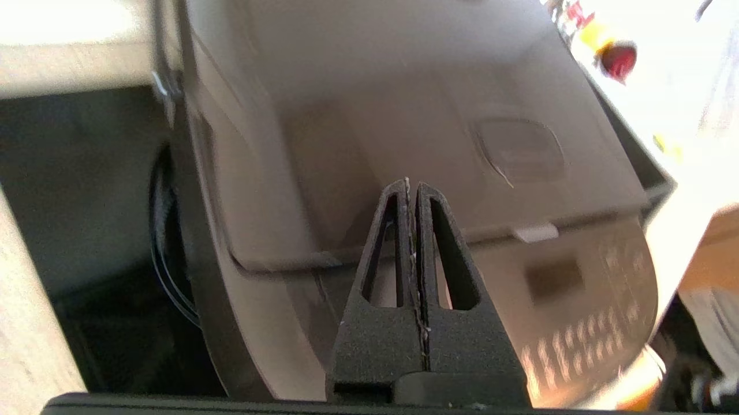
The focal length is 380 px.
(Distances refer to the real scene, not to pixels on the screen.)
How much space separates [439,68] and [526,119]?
64 mm

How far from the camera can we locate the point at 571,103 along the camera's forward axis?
256 mm

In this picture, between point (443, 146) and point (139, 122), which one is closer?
point (443, 146)

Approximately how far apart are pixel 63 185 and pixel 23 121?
68 millimetres

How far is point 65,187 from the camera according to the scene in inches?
11.25

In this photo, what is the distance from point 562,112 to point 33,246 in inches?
14.76

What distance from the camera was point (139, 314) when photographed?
26.5cm

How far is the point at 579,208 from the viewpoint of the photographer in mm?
226

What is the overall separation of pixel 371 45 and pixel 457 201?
101 mm

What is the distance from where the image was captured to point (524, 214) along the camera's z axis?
20.8 cm

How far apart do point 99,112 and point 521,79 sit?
0.345 meters

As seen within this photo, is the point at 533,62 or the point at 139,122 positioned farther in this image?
the point at 139,122

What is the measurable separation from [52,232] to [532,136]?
33.7 centimetres

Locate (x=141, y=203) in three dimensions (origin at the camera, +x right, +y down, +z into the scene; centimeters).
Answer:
(-18.4, -0.7, 30.0)

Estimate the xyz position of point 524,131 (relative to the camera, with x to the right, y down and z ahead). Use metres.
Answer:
(0.094, -0.050, 0.229)

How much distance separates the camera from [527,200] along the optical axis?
0.697ft

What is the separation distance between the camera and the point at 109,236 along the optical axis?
0.281 meters

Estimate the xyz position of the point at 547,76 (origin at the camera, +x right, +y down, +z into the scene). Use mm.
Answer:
(121, -93, 256)

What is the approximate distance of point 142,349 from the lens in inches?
10.10

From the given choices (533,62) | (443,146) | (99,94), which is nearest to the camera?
(443,146)

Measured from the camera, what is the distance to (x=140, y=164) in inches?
12.41

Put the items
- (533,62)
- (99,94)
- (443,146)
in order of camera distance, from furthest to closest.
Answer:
1. (99,94)
2. (533,62)
3. (443,146)

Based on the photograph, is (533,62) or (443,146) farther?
(533,62)
